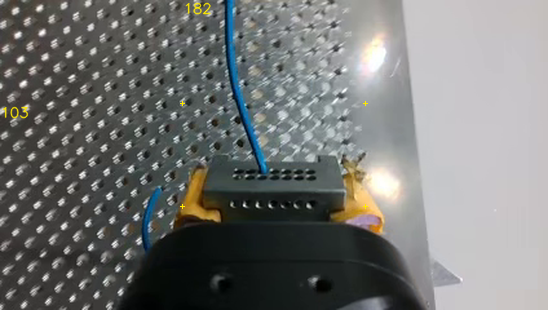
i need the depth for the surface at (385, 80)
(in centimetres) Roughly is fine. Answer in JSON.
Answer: {"value_cm": 35}
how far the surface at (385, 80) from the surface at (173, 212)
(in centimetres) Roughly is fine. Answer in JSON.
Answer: {"value_cm": 22}
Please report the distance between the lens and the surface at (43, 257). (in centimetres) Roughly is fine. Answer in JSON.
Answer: {"value_cm": 33}
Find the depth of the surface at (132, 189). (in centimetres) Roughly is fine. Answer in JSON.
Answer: {"value_cm": 34}
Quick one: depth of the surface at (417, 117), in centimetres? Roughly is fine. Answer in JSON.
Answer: {"value_cm": 36}
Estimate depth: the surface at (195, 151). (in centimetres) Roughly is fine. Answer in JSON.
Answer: {"value_cm": 35}
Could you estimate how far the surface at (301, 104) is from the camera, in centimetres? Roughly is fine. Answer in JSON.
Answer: {"value_cm": 35}
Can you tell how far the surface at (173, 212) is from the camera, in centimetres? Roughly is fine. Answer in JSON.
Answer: {"value_cm": 35}
